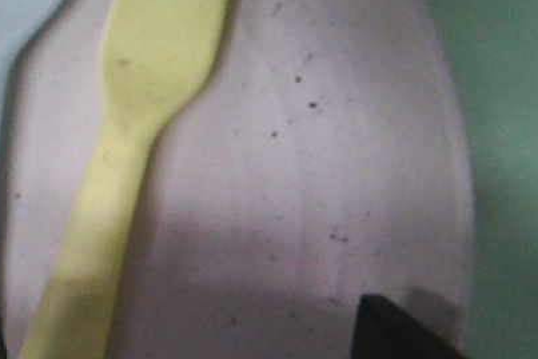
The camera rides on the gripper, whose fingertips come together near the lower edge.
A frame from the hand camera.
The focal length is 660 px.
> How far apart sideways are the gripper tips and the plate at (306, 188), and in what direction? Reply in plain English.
Something like 2.5 centimetres right.
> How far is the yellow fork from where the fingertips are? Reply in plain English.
I'd put it at 7.1 centimetres.
